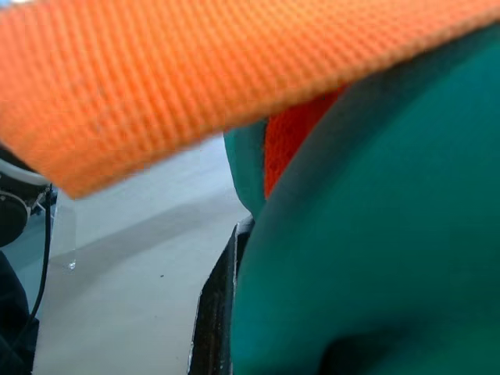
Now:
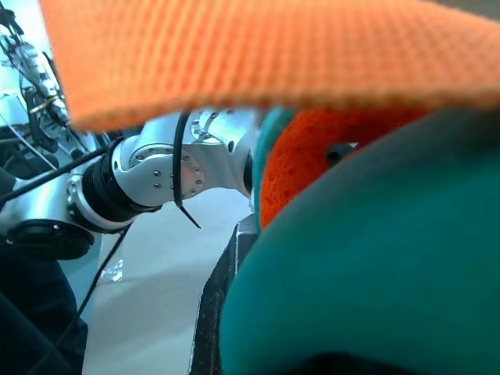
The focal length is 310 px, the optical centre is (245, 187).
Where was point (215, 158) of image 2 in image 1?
hidden
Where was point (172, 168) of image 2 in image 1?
hidden
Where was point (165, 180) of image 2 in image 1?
hidden
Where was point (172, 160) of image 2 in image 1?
hidden
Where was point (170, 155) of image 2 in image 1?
hidden
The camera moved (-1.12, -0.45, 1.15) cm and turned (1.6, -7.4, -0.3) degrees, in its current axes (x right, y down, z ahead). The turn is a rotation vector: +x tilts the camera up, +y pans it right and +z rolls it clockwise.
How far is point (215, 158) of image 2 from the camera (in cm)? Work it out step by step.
Match in image 1: hidden, so can't triangulate
Depth: about 21.4 cm
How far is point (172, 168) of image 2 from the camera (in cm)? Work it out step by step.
Match in image 1: hidden, so can't triangulate
Depth: about 22.5 cm
